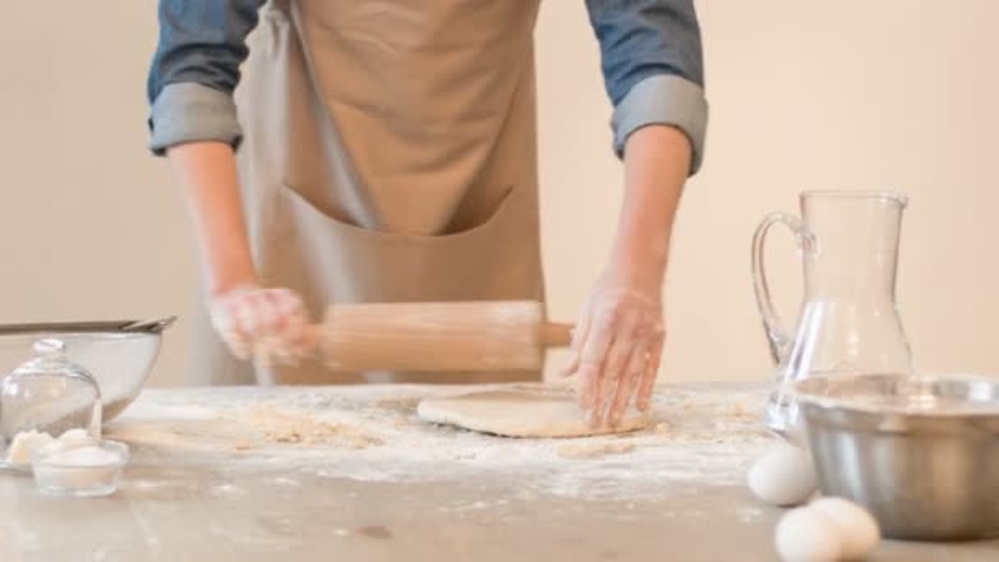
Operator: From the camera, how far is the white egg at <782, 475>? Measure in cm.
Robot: 166.0
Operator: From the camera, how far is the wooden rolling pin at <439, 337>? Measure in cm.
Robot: 214.1
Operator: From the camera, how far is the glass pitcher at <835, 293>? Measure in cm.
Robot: 182.3
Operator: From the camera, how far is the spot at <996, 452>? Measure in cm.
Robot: 151.8
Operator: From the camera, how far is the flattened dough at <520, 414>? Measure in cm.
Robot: 208.1
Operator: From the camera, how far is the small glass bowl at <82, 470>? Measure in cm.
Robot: 172.0
